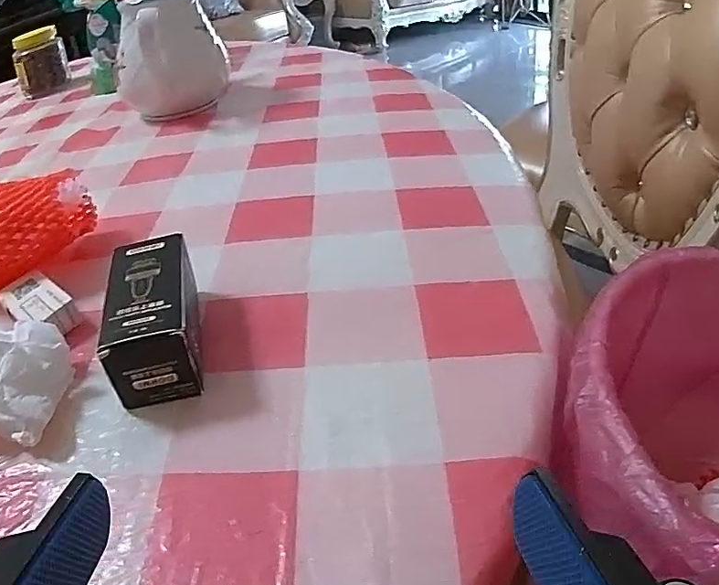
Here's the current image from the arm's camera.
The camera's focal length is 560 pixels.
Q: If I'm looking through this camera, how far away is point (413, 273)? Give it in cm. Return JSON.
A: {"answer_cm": 31}
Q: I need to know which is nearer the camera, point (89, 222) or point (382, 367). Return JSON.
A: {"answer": "point (382, 367)"}
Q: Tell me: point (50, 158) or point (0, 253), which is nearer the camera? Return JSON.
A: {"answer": "point (0, 253)"}
